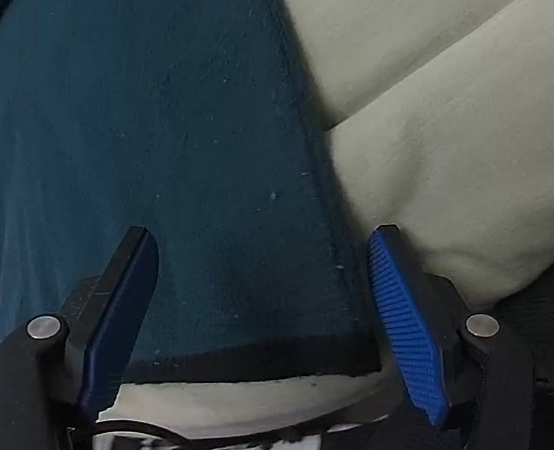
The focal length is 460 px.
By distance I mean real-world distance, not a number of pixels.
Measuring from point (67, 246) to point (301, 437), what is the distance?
0.201m

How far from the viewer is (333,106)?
148mm

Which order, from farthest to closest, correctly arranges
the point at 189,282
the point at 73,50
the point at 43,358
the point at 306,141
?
the point at 73,50 > the point at 189,282 > the point at 306,141 > the point at 43,358

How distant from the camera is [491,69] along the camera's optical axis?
103 millimetres

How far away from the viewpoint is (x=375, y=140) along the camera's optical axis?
0.128 m

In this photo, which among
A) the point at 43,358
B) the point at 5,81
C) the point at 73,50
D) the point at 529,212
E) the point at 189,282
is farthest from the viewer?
the point at 5,81

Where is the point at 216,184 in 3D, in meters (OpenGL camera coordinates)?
(-0.023, 0.015, -0.172)

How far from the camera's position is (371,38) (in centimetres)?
13.5

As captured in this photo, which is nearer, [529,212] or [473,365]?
[473,365]

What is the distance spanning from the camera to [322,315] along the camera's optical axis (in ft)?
0.461

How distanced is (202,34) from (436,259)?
0.416 feet

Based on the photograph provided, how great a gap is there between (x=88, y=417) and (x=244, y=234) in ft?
0.329

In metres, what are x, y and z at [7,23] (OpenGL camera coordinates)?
(-0.246, 0.169, -0.332)

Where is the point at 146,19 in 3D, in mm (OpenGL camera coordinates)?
(-63, 96, -196)

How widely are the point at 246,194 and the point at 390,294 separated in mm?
74

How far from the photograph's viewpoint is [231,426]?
0.191 metres

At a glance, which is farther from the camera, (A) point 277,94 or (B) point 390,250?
(A) point 277,94

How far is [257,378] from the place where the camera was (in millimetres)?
158

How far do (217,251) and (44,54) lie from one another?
209 millimetres

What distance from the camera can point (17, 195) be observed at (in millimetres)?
310

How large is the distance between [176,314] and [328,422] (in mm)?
156

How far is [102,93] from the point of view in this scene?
22.1cm

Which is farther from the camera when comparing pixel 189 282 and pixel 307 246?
pixel 189 282
